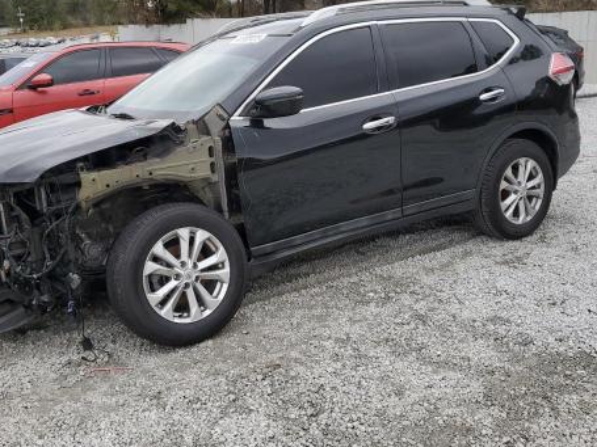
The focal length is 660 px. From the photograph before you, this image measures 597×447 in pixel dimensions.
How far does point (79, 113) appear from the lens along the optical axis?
14.7 ft

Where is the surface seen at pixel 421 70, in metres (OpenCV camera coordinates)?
(0.84, -1.05, 4.56)

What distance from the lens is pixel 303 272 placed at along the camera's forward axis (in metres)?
4.75

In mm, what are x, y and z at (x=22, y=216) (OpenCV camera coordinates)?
(-1469, -34, 3459)

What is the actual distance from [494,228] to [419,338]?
170 centimetres

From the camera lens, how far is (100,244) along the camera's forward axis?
3.64m

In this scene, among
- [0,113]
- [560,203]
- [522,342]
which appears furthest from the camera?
[0,113]

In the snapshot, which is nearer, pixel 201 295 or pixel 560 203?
pixel 201 295

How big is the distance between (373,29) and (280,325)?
205 centimetres

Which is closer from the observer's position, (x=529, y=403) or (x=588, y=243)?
(x=529, y=403)

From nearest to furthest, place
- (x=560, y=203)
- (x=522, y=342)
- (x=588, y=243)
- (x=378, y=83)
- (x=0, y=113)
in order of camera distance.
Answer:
(x=522, y=342)
(x=378, y=83)
(x=588, y=243)
(x=560, y=203)
(x=0, y=113)

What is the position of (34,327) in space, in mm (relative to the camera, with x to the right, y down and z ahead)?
(-1598, 628, 3956)

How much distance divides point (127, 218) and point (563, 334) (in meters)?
2.50

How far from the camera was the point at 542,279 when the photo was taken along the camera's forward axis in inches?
176

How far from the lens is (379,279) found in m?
4.54

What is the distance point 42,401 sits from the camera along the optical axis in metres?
3.18

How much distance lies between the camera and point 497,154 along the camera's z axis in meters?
4.94

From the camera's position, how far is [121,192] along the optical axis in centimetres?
362

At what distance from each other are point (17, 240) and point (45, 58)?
5.67m

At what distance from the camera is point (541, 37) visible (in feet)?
17.3

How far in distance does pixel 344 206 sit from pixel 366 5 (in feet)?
4.76

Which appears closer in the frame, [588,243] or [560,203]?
[588,243]

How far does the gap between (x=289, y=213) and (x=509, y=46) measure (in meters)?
2.31
